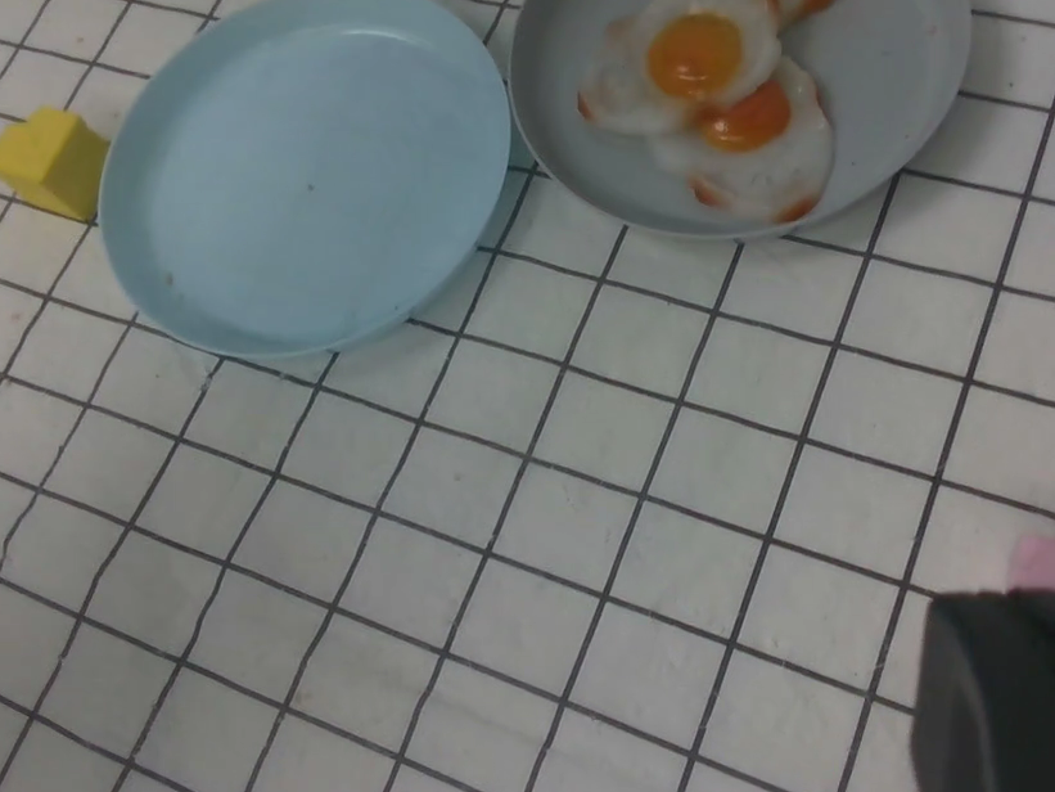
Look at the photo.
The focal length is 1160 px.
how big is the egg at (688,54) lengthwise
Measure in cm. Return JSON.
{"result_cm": 8.7}
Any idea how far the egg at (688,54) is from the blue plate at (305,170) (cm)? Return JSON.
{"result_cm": 17.6}
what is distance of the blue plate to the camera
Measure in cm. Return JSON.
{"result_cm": 52.2}
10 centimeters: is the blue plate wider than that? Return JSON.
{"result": true}
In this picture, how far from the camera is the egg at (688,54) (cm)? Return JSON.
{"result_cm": 47.9}
